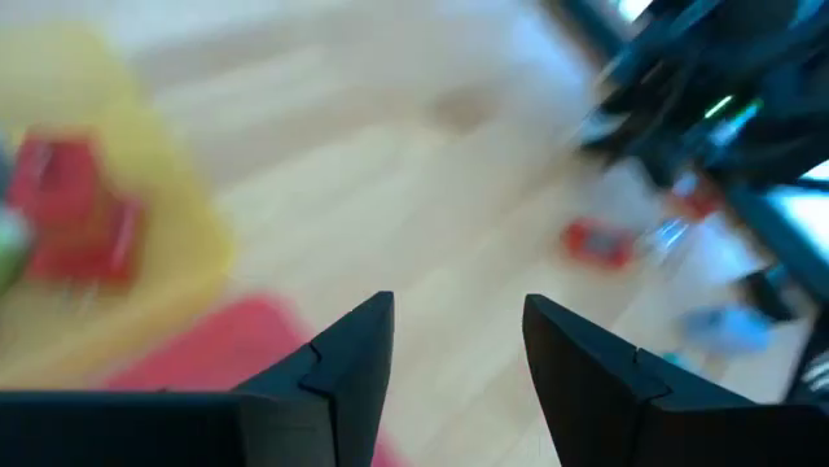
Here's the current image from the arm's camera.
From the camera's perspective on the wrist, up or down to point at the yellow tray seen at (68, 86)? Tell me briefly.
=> Direction: up.
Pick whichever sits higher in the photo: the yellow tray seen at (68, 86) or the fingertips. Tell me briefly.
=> In the photo, the yellow tray seen at (68, 86) appears higher than the fingertips.
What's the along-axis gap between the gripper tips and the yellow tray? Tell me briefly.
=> 8.4 inches from the fingertips.
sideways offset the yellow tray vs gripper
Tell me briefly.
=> For the yellow tray: 10.1 inches left.
